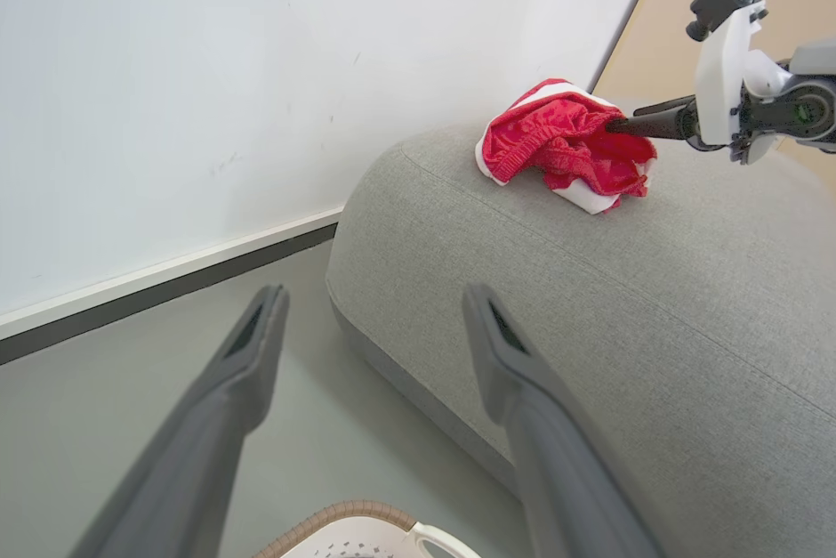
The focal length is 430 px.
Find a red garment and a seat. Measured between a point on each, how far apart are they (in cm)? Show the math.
Red garment: at (550, 147), depth ≈ 39.3 cm
Seat: at (594, 323), depth ≈ 36.3 cm
Gap across the image ≈ 15.9 cm
Depth gap = 39.3 - 36.3 = 3.0 cm
Distance = √(gap across the image² + depth gap²) = √(15.9² + 3.0²) = 16.2 cm
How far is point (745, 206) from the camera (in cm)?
45.4
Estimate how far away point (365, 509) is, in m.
0.341
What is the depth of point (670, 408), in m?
0.335
